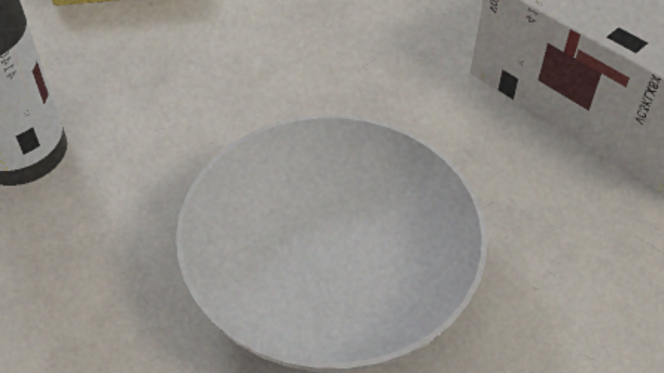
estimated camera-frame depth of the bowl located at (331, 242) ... 49.4 centimeters
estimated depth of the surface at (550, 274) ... 48.7 centimeters
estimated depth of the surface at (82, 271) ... 48.5 centimeters
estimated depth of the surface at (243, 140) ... 49.2 centimeters
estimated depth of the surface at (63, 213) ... 51.1 centimeters
